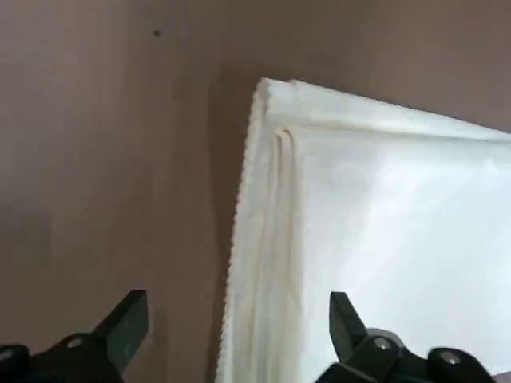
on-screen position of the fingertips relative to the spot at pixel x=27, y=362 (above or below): above
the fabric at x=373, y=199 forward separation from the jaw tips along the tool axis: 7 cm
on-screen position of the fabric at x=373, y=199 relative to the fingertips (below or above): above
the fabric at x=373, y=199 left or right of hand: right
